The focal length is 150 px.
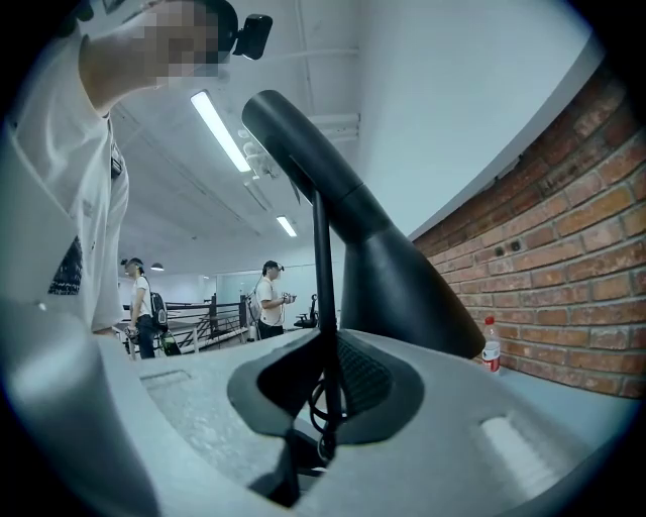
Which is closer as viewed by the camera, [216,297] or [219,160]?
[219,160]

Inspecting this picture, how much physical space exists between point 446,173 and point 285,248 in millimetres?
4942

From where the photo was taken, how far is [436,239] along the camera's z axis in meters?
0.748

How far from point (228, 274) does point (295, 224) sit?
135.58 inches

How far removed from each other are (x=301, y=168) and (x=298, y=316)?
180.21 inches

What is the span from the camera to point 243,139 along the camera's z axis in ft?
4.585

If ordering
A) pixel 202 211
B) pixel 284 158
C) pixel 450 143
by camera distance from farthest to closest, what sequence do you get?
pixel 202 211
pixel 450 143
pixel 284 158

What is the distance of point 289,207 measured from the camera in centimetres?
301.9

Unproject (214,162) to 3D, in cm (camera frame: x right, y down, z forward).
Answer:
(-194.7, -162.3, 206.9)

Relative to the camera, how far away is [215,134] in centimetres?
119.8

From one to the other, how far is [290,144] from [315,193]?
0.047 metres

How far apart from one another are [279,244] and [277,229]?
552 millimetres

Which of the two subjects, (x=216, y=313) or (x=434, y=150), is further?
(x=216, y=313)

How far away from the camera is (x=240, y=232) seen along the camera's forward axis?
493.9 cm

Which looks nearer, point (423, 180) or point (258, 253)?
point (423, 180)

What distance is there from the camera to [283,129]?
0.105 meters

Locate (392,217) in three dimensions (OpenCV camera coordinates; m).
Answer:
(0.468, -0.264, 1.014)

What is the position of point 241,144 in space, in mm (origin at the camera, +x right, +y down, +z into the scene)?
(-1009, -1319, 1457)

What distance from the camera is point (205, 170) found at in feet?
7.135

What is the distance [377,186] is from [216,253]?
595.1cm

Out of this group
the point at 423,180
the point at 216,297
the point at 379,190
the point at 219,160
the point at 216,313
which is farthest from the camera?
the point at 216,297

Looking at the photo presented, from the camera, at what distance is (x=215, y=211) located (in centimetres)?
347.0

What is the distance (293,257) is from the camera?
493.6cm
